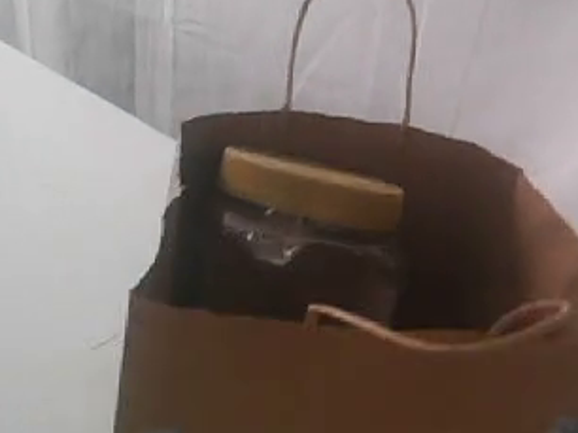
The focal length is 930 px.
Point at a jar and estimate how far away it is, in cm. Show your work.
Pixel: (303, 237)
Endpoints: (213, 227), (398, 262)
Size in the image = √((398 - 213)² + (262 - 227)²) = 188 px
Actual size ≈ 9.0 cm
Distance from the camera = focal length × actual size / size in the image = 930 × 9.0 / 188 = 44.5 cm
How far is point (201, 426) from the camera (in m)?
0.379
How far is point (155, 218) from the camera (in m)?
0.866
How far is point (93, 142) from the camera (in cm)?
96.1
